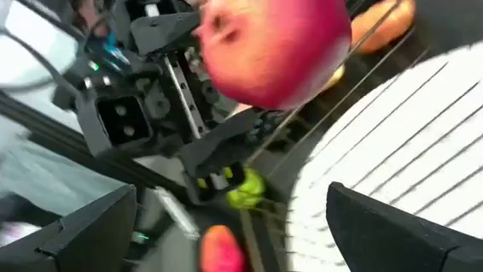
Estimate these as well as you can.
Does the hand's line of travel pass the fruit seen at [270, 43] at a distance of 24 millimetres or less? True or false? false
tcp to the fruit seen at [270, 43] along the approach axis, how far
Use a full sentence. Measured along the approach axis, the fingertips are short of the fruit seen at [270, 43] by 0.051 metres.
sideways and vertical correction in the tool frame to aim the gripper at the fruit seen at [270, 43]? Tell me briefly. Move 0.019 metres right and 0.058 metres up.
